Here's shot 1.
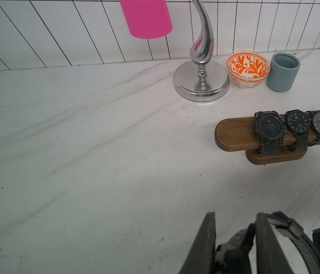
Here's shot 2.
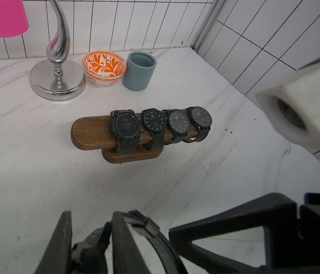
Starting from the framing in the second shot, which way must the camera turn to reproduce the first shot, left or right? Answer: left
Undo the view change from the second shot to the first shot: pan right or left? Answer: right
